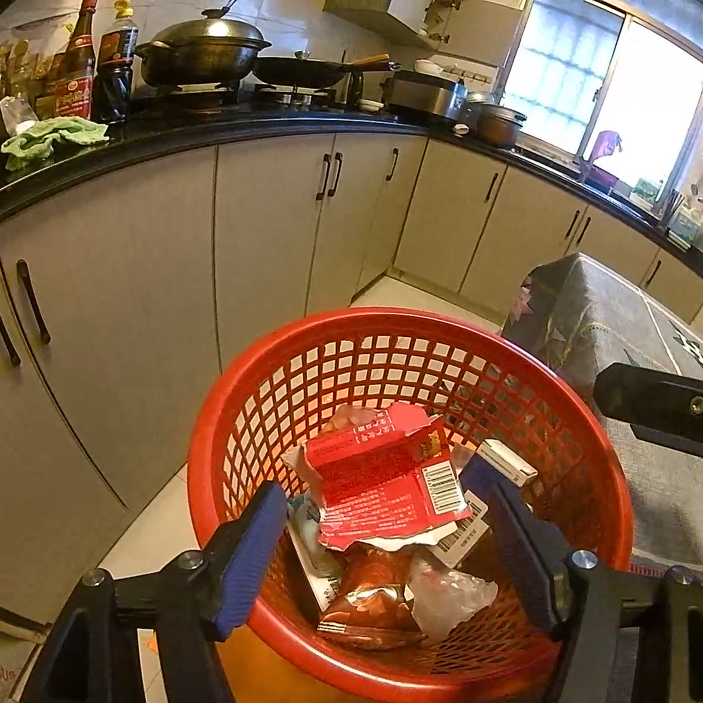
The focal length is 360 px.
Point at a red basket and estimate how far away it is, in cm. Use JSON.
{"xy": [273, 412], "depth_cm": 18.9}
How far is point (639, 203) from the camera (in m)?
1.423
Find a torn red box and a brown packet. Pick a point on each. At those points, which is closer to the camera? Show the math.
Torn red box: pixel (383, 487), depth ≈ 20.9 cm
Brown packet: pixel (373, 607), depth ≈ 14.4 cm
Depths: 14.4 < 20.9
Closer to the camera: brown packet
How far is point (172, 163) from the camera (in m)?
0.388
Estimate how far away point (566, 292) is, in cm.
43.5
